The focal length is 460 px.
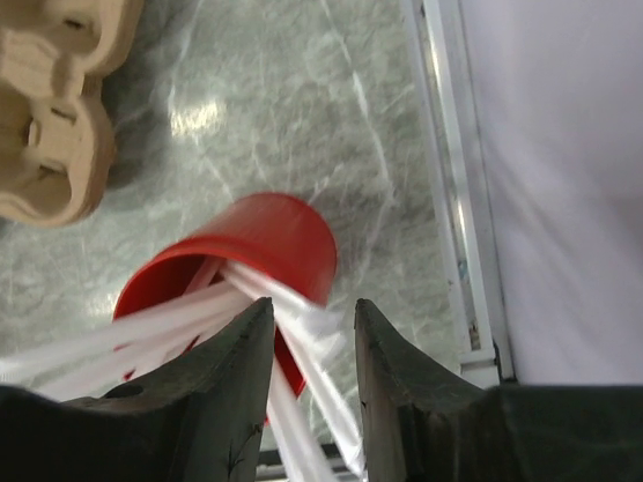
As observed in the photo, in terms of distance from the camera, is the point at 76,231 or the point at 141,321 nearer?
the point at 141,321

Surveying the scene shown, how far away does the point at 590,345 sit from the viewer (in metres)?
0.23

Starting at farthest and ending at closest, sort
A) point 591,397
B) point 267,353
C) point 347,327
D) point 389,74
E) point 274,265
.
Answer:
point 347,327, point 389,74, point 274,265, point 267,353, point 591,397

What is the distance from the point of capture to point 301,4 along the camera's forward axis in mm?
319

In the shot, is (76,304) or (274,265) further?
(76,304)

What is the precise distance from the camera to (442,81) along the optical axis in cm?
33.1

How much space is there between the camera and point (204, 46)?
335 mm

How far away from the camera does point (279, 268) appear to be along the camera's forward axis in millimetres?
222

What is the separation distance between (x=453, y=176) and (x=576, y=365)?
16.3 cm

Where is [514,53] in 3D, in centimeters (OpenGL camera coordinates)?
(10.6, 10.3, -24.9)

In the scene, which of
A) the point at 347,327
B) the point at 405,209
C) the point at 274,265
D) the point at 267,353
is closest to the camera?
the point at 267,353

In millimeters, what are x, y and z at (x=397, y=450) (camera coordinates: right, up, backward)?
(10, -28, -60)

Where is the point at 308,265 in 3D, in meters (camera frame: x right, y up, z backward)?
(-0.007, -0.013, -0.251)

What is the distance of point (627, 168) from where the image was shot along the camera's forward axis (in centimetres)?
15.9

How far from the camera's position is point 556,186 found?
0.23 meters

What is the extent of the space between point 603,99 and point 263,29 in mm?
239

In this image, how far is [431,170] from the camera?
34.3cm

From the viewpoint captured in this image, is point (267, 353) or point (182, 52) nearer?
point (267, 353)

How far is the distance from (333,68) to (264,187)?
103mm

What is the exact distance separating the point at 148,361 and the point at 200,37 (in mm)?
232

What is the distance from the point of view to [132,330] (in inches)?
8.66

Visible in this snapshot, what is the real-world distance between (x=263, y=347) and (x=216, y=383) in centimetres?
5.0

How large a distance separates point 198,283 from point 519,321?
25.5 cm
